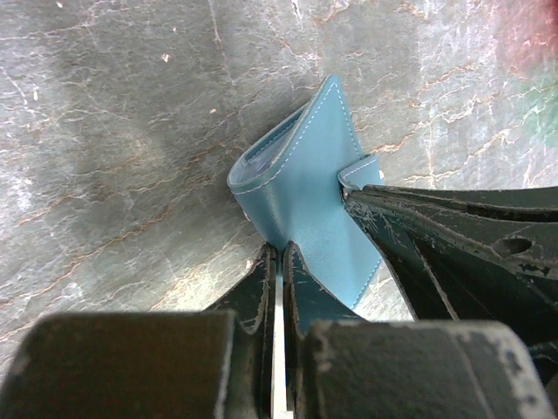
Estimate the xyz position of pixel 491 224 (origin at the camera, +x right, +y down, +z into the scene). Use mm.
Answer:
(62, 4, 102)

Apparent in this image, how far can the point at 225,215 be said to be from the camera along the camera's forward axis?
0.507 ft

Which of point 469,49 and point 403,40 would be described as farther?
point 469,49

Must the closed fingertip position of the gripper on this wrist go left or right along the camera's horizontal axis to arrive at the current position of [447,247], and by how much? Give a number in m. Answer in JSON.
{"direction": "right", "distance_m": 0.056}

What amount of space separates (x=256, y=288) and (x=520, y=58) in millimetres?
309

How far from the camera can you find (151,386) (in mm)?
31

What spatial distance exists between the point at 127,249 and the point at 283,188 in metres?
0.07

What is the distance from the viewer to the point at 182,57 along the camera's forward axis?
0.13 metres

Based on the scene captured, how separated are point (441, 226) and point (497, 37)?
0.22 m

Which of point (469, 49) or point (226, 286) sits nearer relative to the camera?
point (226, 286)

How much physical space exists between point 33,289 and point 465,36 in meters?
0.28

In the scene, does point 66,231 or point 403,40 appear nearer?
point 66,231

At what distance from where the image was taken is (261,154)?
0.445 ft

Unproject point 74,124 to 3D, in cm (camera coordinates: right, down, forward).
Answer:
(-7.1, -2.9, 11.4)

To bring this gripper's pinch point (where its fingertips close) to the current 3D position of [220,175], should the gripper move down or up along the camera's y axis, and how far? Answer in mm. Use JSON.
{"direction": "up", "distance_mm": 35}

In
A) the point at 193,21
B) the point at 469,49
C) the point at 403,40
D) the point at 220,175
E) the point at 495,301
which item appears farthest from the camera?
the point at 469,49

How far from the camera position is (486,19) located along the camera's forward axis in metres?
0.24

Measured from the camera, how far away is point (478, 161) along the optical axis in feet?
0.90

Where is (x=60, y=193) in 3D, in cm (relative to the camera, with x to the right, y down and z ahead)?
(-7.7, -0.6, 11.6)

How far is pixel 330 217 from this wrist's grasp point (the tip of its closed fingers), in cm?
2.8

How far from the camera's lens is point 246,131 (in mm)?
151

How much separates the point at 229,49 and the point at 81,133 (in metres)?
0.07

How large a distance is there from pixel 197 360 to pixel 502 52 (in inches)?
12.54

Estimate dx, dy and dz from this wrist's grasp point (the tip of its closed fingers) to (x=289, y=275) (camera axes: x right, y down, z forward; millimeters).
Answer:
(4, 1, -42)

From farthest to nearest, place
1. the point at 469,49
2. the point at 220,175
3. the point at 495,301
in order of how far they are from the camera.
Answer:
the point at 469,49, the point at 220,175, the point at 495,301

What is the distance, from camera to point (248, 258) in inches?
6.56

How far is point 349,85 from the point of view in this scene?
0.18 metres
